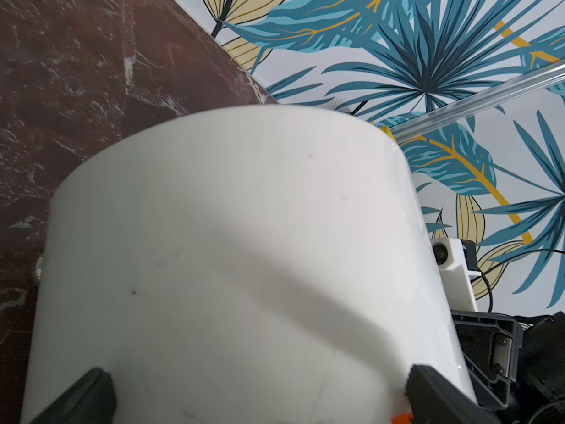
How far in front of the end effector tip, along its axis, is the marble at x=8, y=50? 21.5 cm
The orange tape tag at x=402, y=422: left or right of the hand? right
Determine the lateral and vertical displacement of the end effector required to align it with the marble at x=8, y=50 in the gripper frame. left 20.5 cm, up 8.0 cm
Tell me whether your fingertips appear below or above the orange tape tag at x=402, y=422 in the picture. above
